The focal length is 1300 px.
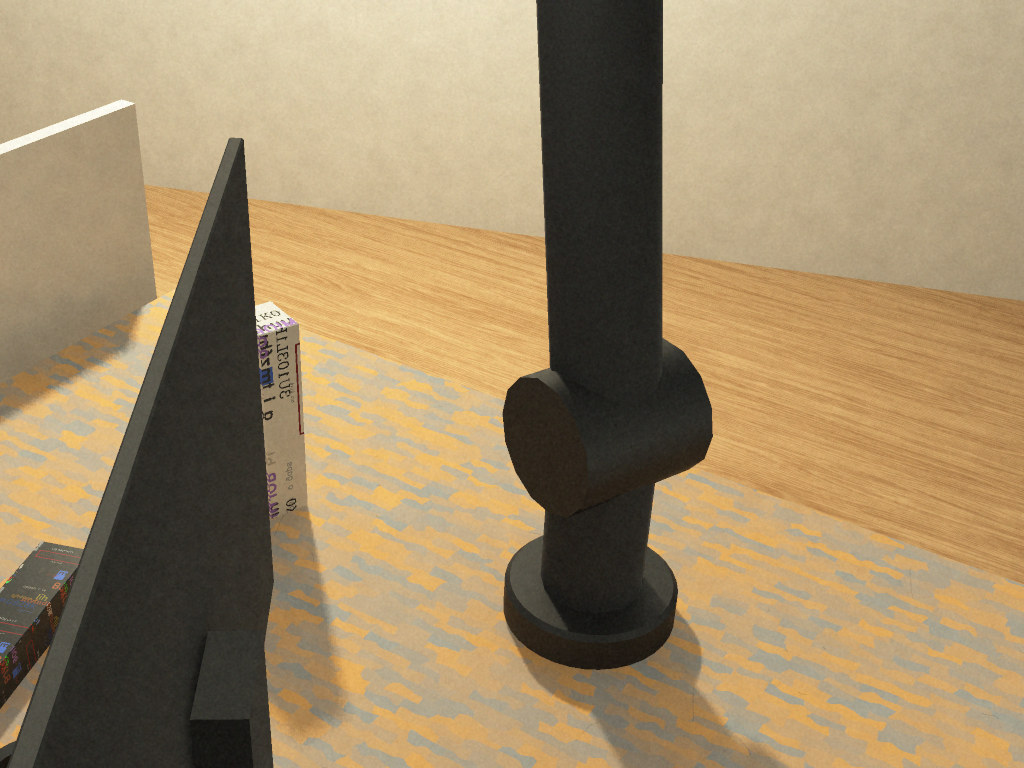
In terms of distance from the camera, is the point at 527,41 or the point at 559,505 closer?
the point at 559,505

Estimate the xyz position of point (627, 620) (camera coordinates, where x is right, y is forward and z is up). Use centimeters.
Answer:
(8.7, 98.1, -17.8)

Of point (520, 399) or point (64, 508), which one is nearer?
point (520, 399)

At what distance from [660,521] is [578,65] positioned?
475 mm

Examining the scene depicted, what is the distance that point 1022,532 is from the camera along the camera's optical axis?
2.338m

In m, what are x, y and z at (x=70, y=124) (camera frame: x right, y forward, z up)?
(-0.456, 1.344, 0.268)

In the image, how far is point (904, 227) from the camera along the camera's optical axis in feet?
10.129

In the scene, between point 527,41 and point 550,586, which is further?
point 527,41

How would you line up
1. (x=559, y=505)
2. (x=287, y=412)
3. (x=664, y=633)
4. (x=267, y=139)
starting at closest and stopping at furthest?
(x=559, y=505), (x=664, y=633), (x=287, y=412), (x=267, y=139)

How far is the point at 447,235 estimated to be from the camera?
10.783 ft

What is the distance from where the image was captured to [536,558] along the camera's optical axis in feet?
3.408

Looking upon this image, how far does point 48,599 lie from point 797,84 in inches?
93.95

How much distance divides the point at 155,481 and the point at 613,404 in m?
0.453

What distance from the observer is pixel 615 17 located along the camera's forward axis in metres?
0.789

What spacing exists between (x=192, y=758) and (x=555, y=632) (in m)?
0.437

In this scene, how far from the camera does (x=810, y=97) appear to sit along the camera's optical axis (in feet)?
9.769

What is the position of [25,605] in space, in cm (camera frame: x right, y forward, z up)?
(-36.2, 96.7, -16.5)

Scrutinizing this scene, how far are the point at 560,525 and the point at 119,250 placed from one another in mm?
728

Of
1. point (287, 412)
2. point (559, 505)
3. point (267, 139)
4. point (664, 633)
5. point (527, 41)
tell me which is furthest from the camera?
point (267, 139)

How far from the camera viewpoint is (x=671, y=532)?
1132 mm

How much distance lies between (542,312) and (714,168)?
566mm

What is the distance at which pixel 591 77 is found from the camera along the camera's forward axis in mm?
804

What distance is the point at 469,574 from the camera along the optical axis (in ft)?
3.517
